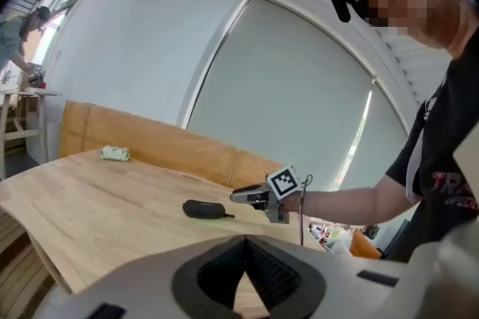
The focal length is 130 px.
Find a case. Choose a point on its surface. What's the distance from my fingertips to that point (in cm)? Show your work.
Where the fingertips would meet: pixel (251, 231), depth ≈ 11.0 cm
Case: pixel (202, 208), depth ≈ 43.3 cm
Ahead = object depth − fingertip depth = 43.3 − 11.0 = 32.3 cm
Right of the fingertips ≈ -15.2 cm
Down from the fingertips ≈ 7.2 cm
Total distance = √(ahead² + right² + down²) = √(32.3² + (-15.2)² + 7.2²) = 36.4 cm
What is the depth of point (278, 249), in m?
0.081
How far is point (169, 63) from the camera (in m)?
0.594
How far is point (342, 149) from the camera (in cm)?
117.0
